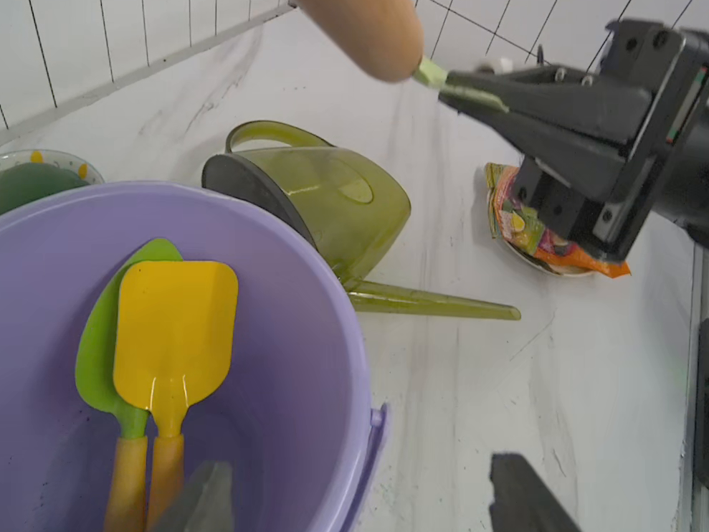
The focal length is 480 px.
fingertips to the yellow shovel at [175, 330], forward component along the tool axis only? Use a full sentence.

Projected onto the approach axis, the distance from the fingertips to the yellow shovel at [175, 330] comes to 13.8 cm.

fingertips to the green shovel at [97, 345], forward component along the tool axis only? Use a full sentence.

Projected onto the approach axis, the distance from the fingertips to the green shovel at [97, 345] comes to 12.7 cm.

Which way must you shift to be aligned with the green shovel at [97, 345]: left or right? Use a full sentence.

For alignment with the green shovel at [97, 345], the direction of travel is left.

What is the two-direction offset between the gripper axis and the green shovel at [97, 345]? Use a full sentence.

Aligning the claw with the green shovel at [97, 345] in the gripper's frame takes 12.6 cm left and 8.4 cm down.

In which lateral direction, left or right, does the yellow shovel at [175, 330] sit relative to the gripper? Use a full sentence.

To bring the tool in line with the yellow shovel at [175, 330], nudge it left.

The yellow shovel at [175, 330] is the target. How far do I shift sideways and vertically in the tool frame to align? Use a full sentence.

The alignment correction needed for the yellow shovel at [175, 330] in the gripper's own frame is 8.9 cm left and 8.3 cm down.

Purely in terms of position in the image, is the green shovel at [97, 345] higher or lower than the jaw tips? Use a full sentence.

In the image, the green shovel at [97, 345] appears higher than the jaw tips.

